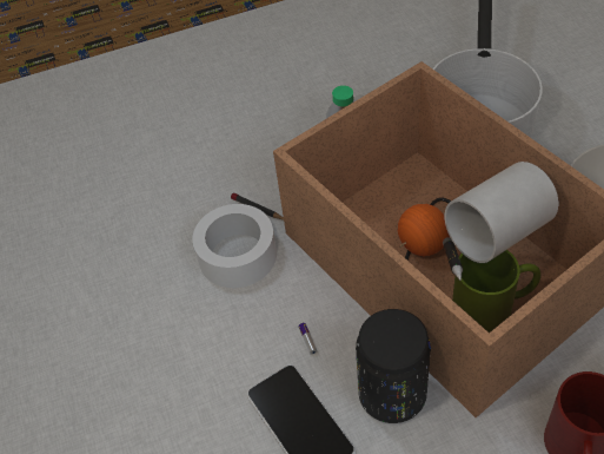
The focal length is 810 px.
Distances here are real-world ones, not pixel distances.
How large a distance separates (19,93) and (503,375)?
0.945 metres

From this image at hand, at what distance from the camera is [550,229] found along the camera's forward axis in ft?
3.522

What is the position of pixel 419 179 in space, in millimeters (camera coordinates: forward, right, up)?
(1215, 177, 71)

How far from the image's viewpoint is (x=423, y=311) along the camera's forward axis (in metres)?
0.931

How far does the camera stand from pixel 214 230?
1.151 metres

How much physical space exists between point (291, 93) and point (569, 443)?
0.736m

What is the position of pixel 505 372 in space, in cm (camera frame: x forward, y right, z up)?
(93.7, 23.8, -16.9)

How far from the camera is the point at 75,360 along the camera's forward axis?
1073 millimetres

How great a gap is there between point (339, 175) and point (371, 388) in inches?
13.61

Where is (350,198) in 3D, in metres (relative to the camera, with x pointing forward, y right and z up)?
(1.203, 0.072, 0.042)

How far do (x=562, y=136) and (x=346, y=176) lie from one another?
361 mm

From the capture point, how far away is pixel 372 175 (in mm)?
1208

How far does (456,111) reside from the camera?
3.632 feet

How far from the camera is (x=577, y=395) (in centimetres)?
92.8

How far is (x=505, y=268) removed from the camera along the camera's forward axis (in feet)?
3.345

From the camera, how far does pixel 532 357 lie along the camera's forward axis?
97.6 centimetres
